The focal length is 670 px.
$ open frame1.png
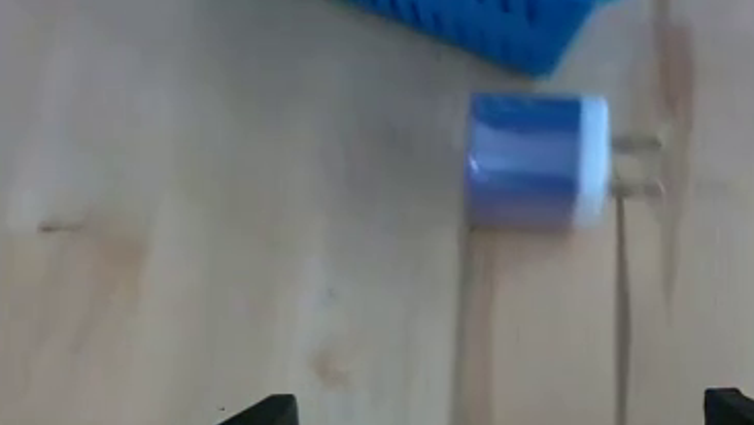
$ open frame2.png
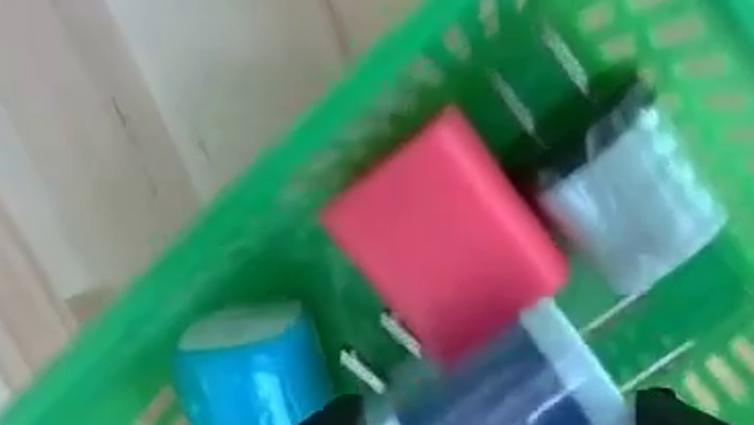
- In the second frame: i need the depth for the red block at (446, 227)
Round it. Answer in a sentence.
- It's 12 cm away.
